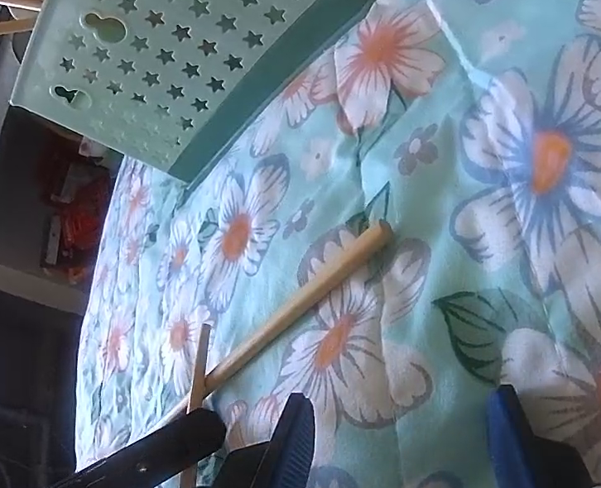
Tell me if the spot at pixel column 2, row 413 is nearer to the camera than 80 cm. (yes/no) No.
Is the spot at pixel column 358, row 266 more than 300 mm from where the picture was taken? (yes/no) No.
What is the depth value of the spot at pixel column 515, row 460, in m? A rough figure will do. Around 0.08 m.
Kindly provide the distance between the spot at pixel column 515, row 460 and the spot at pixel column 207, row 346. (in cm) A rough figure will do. Around 17 cm.
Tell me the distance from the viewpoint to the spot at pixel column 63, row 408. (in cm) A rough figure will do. Around 136 cm.
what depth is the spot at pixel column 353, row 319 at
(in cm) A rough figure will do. Around 16 cm.
